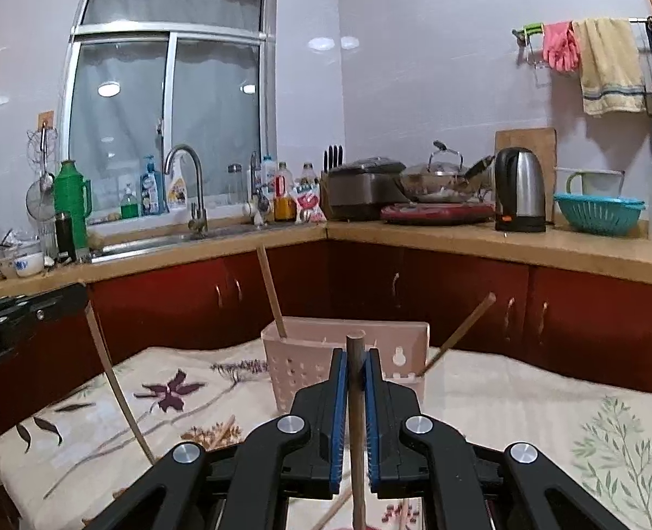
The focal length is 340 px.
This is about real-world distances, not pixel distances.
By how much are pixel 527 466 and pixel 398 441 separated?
0.102 feet

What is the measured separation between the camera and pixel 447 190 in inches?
39.27

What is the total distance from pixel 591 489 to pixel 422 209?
0.87 metres

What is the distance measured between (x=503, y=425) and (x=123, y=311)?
0.91 meters

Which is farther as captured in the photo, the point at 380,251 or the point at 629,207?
the point at 380,251

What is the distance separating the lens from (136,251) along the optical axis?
0.89 metres

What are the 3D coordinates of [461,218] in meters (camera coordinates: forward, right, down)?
(0.954, 0.409, -0.144)

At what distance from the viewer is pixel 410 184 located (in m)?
1.07

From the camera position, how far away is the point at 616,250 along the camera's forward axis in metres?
0.50

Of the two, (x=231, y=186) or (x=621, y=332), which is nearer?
(x=621, y=332)

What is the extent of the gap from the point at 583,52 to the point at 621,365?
95.5 cm

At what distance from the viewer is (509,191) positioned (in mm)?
746

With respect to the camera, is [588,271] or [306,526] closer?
[306,526]

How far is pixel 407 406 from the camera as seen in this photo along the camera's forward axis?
8.6 cm

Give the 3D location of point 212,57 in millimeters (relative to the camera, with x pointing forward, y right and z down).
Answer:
(1508, -644, -1129)

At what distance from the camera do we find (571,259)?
20.27 inches

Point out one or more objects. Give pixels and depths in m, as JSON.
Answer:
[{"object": "pink perforated utensil basket", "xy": [309, 363], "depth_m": 0.353}, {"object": "kitchen counter", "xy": [464, 241], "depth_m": 0.722}, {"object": "floral cloth", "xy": [546, 416], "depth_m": 0.353}]

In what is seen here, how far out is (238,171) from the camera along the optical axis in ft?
5.21
